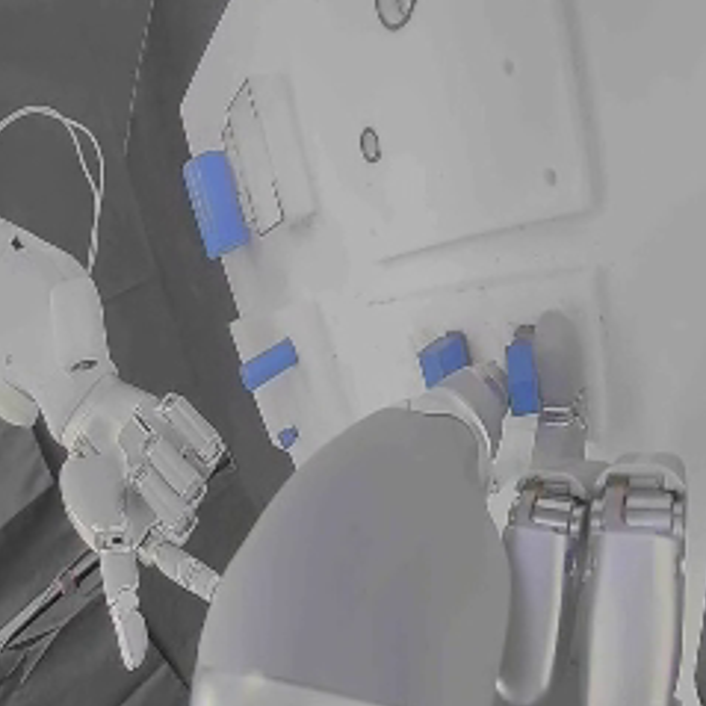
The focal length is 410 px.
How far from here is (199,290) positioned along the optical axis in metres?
0.503

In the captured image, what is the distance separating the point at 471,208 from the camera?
0.134 m

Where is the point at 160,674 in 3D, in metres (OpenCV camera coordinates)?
(-0.585, 0.681, 0.953)

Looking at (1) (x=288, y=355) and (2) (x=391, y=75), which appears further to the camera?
(1) (x=288, y=355)

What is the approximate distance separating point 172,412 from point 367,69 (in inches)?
8.55

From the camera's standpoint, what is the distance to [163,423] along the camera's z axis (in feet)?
0.904

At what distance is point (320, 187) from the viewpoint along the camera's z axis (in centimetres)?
21.7

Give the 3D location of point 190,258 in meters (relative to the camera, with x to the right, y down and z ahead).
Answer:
(-0.202, -0.095, 0.493)

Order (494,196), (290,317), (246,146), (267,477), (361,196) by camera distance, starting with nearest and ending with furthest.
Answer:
(494,196) → (361,196) → (246,146) → (290,317) → (267,477)

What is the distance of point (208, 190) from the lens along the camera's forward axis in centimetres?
28.1

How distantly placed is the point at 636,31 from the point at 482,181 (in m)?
0.062

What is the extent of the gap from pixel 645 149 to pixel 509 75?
0.044m

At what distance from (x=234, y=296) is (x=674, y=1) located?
0.369m

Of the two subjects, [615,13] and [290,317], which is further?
[290,317]

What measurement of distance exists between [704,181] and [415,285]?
0.123 meters

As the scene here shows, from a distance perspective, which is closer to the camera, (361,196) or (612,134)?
(612,134)

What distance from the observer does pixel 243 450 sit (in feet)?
2.010

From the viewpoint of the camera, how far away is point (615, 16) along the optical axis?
0.266ft

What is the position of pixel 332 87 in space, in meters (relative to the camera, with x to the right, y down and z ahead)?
(-0.013, -0.096, 0.175)

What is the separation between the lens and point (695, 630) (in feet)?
0.353

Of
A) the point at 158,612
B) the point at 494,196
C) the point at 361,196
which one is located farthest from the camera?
the point at 158,612

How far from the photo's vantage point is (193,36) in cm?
30.9

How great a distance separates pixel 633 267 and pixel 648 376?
0.030 m
